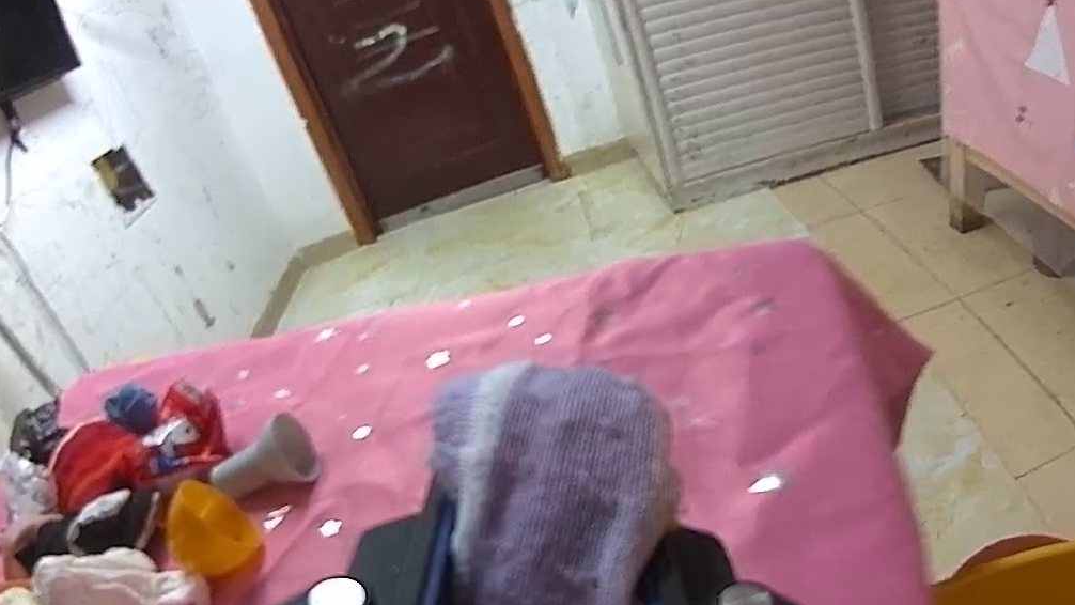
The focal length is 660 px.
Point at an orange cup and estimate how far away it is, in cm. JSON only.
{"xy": [213, 531], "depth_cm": 23.7}
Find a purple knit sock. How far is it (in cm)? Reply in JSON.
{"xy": [549, 526], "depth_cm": 9.6}
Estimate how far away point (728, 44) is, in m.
1.784
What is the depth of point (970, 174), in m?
1.392
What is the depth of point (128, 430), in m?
0.364
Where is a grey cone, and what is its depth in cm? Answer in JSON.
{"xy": [271, 456], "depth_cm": 27.1}
